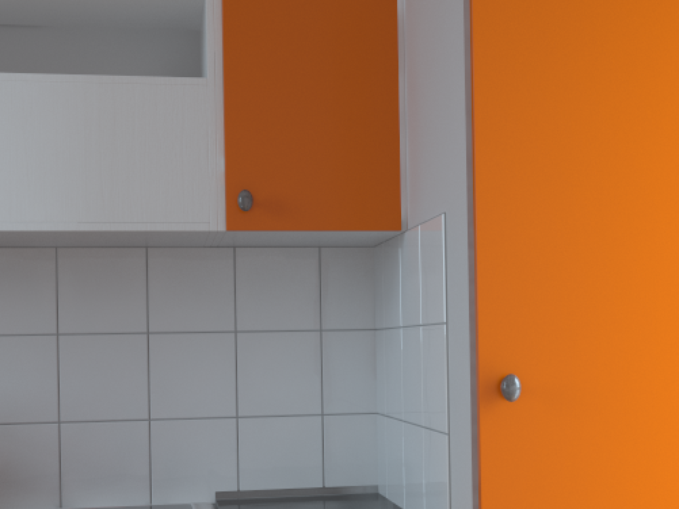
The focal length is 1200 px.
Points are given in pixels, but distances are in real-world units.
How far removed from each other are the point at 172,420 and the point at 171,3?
87 cm

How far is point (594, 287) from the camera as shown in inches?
69.7

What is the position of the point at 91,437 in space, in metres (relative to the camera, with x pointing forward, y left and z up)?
(2.56, 0.53, -0.39)

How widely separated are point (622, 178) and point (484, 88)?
25 cm

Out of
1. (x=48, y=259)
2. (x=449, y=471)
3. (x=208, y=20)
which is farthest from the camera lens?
(x=48, y=259)

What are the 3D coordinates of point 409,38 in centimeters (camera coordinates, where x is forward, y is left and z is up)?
(231, -13, 41)

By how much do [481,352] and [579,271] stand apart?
0.19m

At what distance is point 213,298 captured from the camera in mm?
2623

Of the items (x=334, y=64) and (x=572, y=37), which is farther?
(x=334, y=64)

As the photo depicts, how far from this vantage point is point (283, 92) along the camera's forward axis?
91.2 inches

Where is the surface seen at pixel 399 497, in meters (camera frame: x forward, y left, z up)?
(2.40, -0.12, -0.49)

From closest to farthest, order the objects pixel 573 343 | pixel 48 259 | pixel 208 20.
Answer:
pixel 573 343
pixel 208 20
pixel 48 259

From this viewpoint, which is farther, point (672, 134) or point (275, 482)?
point (275, 482)

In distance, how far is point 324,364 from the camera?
8.68 ft

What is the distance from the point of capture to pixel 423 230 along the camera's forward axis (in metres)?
2.17

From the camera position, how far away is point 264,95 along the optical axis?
7.57ft

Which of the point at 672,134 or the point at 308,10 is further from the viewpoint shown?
the point at 308,10

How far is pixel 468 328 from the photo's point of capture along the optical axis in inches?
73.7

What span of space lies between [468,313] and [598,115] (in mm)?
360

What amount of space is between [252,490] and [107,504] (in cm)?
31

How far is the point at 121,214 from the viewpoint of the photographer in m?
2.26

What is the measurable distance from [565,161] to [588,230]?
108 mm

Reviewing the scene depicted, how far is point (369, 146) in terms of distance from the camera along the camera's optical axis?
2.33m
